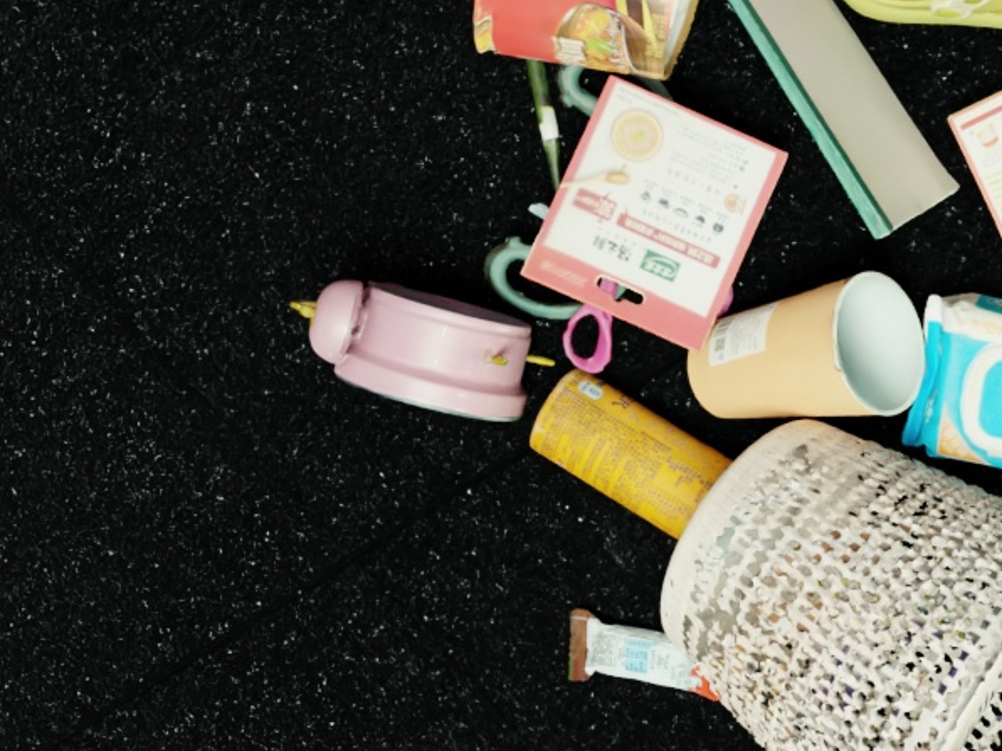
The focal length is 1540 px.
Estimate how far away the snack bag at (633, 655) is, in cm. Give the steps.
Edges: (568, 675), (717, 696)
Actual span ≈ 9.4 cm
Span in pixels = √((717 − 568)² + (696 − 675)²) = 150 px
Distance from the camera = focal length × actual span / span in pixels = 1540 × 9.4 / 150 = 96.5 cm
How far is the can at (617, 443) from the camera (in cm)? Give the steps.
Edges: (544, 401), (702, 499)
Actual span ≈ 11.2 cm
Span in pixels = √((702 − 544)² + (499 − 401)²) = 186 px
Distance from the camera = focal length × actual span / span in pixels = 1540 × 11.2 / 186 = 92.7 cm
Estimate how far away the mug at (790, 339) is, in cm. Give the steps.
Edges: (687, 355), (924, 349)
Actual span ≈ 13.4 cm
Span in pixels = √((924 − 687)² + (355 − 349)²) = 237 px
Distance from the camera = focal length × actual span / span in pixels = 1540 × 13.4 / 237 = 87.1 cm
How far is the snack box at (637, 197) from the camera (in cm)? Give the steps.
Edges: (702, 115), (611, 316)
Actual span ≈ 12.7 cm
Span in pixels = √((702 − 611)² + (316 − 115)²) = 221 px
Distance from the camera = focal length × actual span / span in pixels = 1540 × 12.7 / 221 = 88.5 cm
